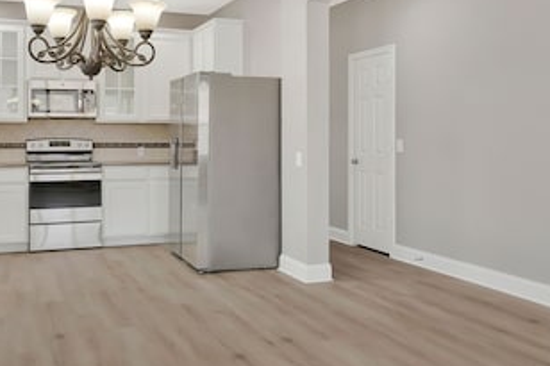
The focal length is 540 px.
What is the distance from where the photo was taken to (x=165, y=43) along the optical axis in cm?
611

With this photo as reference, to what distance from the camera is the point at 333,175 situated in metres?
6.54

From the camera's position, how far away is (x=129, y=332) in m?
3.31

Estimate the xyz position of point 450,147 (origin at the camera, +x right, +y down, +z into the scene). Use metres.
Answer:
(1.48, -0.33, 5.12)

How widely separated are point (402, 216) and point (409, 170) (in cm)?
47

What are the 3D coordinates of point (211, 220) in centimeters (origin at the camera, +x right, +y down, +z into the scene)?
(-59, 33, 485)

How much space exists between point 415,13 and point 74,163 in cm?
385

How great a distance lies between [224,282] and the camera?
180 inches

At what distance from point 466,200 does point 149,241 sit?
3.18 metres

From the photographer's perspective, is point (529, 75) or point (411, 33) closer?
point (529, 75)

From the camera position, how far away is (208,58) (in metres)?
5.82

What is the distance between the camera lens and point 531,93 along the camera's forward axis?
4.40 meters

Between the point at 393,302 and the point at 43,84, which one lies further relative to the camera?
the point at 43,84

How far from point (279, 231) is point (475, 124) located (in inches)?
74.0

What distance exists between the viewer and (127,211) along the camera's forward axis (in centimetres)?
576

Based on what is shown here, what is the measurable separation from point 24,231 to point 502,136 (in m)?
4.46

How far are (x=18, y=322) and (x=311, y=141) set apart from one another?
2679 millimetres

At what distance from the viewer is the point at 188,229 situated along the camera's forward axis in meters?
5.19

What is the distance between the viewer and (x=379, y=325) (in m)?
3.72

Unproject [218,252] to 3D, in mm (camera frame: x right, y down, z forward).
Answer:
(-529, 619, 4892)

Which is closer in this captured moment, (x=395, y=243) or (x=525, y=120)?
(x=525, y=120)
